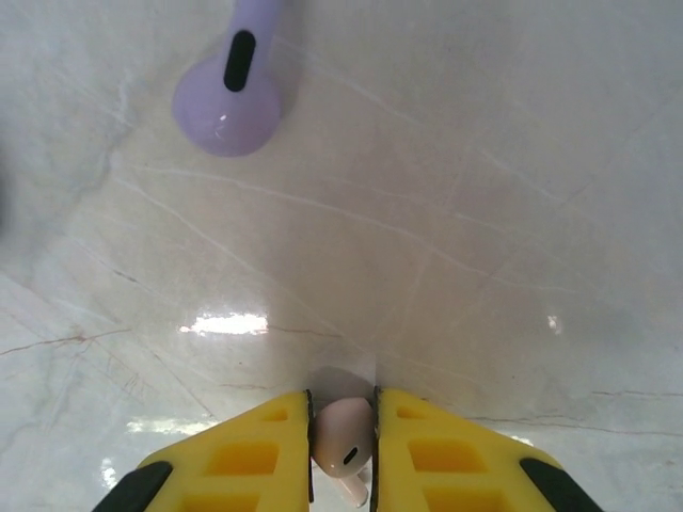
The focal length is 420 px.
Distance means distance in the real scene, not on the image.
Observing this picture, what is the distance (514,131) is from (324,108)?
0.031 m

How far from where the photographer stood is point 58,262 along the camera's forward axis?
9.0cm

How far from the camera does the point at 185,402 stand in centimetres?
10.2

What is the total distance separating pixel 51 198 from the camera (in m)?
0.084

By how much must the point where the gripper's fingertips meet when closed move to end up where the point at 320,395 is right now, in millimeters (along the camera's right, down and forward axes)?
(-5, -4, 2)

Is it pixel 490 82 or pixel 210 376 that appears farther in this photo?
pixel 210 376

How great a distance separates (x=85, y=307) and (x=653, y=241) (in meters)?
0.114

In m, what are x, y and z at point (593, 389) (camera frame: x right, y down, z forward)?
(0.052, 0.027, 0.084)

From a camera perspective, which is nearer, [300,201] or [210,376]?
[300,201]

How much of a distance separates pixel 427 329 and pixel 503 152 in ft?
0.119

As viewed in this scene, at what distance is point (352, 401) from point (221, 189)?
51 mm

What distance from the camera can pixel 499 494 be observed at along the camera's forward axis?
55 mm

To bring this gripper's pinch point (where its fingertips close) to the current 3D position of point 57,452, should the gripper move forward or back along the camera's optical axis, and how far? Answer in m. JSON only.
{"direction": "forward", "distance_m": 0.024}

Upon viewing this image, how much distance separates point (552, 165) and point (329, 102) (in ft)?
0.124

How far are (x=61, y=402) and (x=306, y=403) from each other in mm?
71

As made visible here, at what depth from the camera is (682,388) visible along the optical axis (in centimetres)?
8.1

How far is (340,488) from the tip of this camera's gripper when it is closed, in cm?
2.0

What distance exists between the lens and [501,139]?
6.7 cm

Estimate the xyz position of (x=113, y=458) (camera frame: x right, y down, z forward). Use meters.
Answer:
(-0.061, 0.055, 0.114)

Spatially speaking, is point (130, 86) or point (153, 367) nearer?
point (130, 86)

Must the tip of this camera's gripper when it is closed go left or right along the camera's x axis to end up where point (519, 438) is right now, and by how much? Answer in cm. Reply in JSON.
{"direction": "right", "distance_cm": 3.9}

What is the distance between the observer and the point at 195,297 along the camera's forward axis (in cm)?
8.8

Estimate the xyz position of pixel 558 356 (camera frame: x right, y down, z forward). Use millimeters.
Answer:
(44, 20, 82)

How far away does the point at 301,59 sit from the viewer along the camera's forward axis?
2.62 inches

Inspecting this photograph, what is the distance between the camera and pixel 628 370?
0.081 meters
